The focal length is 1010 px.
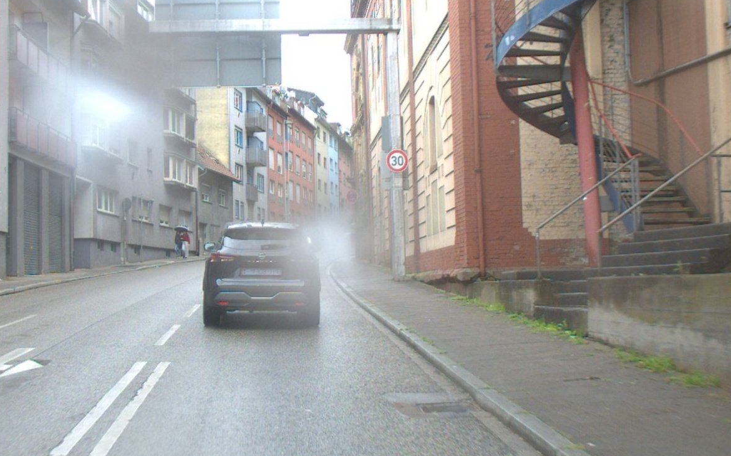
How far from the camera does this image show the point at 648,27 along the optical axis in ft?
64.7

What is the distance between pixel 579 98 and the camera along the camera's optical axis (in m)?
17.7

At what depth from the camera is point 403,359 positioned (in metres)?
12.6

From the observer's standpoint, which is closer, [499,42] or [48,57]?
[499,42]

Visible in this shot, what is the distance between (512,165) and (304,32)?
9.34 metres

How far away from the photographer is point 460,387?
10.1 metres

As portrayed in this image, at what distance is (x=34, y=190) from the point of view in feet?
121

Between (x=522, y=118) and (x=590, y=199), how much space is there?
7.64ft

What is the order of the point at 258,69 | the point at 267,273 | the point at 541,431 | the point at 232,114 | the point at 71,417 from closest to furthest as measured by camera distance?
the point at 541,431 → the point at 71,417 → the point at 267,273 → the point at 258,69 → the point at 232,114

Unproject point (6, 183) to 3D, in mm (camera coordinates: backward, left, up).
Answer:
(-32924, 12005, 1412)

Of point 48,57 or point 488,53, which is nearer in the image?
point 488,53

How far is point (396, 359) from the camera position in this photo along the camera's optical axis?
42.2 ft

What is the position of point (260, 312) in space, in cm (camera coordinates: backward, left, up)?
(-1461, 153, -117)

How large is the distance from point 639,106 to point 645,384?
450 inches

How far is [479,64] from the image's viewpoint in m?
20.0

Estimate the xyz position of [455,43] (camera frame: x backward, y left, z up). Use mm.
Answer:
(-20820, -1828, 3609)

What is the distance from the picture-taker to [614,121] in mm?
20092

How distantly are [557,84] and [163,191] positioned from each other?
43.0m

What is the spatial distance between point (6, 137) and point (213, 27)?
10.1m

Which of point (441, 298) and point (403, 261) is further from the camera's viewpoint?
point (403, 261)

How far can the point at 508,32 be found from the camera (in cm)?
2017

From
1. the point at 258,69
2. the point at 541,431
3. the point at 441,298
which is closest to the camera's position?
the point at 541,431

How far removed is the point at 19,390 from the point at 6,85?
25734 mm
